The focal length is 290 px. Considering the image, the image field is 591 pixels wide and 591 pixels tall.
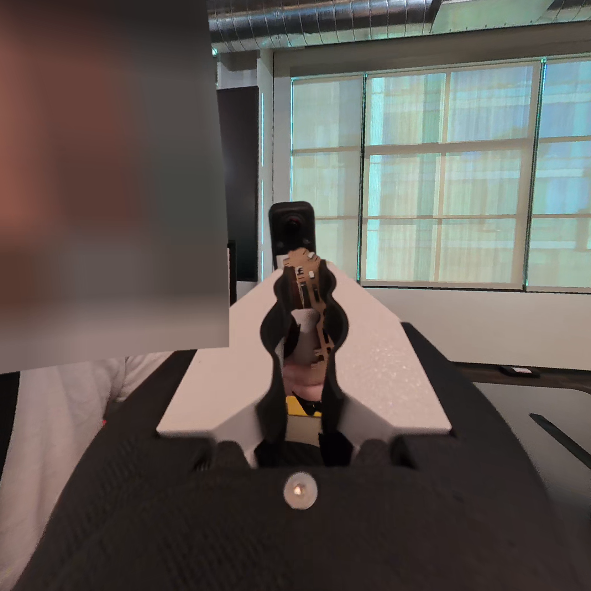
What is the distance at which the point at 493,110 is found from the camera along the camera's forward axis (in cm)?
252.3

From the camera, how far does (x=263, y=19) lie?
80.95 inches

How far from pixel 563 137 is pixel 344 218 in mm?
2042

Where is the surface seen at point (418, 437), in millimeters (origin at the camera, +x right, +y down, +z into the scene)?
(27, 31, 62)

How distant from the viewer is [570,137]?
2.442 metres

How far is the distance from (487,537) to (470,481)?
0.43 inches

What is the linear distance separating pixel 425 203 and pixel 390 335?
305.2cm

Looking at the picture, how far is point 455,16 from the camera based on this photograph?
183.3 centimetres

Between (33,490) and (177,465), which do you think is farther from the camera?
(33,490)

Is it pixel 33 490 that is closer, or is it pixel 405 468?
pixel 405 468

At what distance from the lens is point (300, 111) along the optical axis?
2.829 meters

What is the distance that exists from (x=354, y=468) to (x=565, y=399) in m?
0.792

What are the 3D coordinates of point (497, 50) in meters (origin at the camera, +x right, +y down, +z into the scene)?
(1.759, -2.122, 2.381)

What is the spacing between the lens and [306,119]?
2826 mm

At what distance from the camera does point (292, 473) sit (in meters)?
0.053

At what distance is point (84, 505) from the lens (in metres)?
0.054

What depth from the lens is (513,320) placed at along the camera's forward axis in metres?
2.611

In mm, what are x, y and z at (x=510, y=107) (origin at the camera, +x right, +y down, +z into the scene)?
(1955, -1703, 2498)

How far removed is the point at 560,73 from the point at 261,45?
2.593 m

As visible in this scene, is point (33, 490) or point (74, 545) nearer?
point (74, 545)

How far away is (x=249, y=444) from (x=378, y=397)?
0.034m
